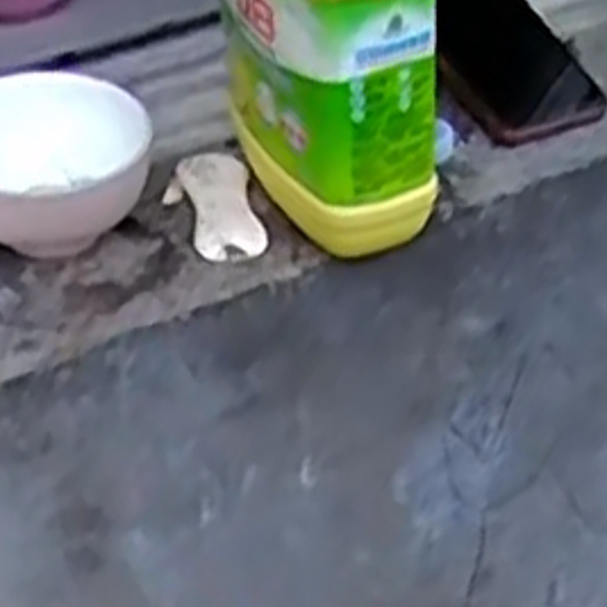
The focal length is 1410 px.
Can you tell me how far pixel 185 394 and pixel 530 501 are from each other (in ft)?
0.949

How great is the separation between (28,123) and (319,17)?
0.200 m

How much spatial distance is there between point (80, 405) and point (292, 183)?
0.154 meters

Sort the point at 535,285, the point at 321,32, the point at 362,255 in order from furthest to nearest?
1. the point at 535,285
2. the point at 362,255
3. the point at 321,32

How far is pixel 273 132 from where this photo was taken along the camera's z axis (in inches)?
28.51

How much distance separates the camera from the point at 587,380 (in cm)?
88.8

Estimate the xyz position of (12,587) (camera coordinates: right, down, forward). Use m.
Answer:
(-0.151, 0.148, 0.735)

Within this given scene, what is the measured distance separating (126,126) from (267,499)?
21.7cm

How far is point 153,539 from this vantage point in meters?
0.773

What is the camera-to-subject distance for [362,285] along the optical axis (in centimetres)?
76.0

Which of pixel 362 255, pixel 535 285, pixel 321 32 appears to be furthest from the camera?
pixel 535 285

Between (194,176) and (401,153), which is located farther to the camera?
(194,176)

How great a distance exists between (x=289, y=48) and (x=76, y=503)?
0.256m

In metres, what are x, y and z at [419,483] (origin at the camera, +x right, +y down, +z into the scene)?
(0.070, 0.109, 0.854)

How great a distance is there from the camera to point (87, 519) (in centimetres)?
74.7

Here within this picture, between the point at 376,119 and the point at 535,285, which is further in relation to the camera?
the point at 535,285

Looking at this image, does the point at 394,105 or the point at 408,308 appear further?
the point at 408,308

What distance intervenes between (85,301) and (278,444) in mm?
139

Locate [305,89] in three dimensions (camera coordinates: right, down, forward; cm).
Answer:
(0.2, -10.1, 68.3)

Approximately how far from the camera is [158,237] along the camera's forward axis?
762mm

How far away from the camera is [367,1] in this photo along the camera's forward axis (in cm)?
63.5

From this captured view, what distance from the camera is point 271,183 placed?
2.486 ft

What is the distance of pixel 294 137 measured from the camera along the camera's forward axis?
0.709 m
